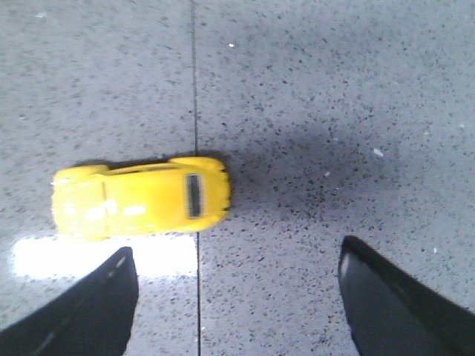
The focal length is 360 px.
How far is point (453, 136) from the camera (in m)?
0.249
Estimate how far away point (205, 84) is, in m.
0.237
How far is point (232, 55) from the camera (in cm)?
23.8
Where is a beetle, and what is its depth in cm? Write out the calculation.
Pixel: (141, 196)
Edge pixels: (51, 206), (230, 189)
Apparent size = sqrt((230 - 51)^2 + (206 - 189)^2) = 180 px
Physical size: about 10.2 cm
Depth = focal length * physical size / apparent size = 360 * 10.2 / 180 = 20.4 cm
